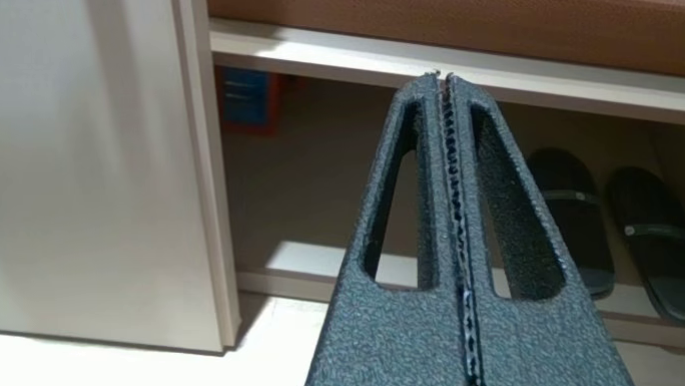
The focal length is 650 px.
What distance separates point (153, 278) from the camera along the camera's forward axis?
789mm

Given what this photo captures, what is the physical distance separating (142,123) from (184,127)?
0.129 ft

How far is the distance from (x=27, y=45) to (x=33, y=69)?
0.026 meters

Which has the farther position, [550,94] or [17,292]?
[17,292]

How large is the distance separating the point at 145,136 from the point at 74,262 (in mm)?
240

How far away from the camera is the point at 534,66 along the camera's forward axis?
66.6 cm

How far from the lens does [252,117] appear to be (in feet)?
3.629

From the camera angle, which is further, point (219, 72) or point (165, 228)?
point (219, 72)

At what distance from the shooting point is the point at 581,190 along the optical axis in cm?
100.6

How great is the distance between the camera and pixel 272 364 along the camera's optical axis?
0.895 metres

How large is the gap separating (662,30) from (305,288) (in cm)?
58.5

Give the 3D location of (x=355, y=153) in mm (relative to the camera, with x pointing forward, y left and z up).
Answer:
(1084, -18, 67)

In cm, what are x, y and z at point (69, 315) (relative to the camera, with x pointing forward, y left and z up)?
(86.5, 35.1, -15.4)

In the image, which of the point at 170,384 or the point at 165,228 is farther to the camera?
the point at 170,384

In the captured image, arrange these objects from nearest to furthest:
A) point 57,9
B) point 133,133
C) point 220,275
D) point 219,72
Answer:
point 57,9 < point 133,133 < point 220,275 < point 219,72

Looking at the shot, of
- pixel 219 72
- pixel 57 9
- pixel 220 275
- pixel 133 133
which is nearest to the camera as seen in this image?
pixel 57 9

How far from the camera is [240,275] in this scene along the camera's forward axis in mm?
944

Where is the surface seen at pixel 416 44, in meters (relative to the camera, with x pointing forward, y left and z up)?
(0.680, -0.077, 0.159)

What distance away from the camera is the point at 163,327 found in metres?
0.864

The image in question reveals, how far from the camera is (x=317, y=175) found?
41.53 inches

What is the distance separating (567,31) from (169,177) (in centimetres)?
43.2

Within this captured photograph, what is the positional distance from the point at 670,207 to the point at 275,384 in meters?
0.634

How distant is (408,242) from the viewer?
3.203 ft
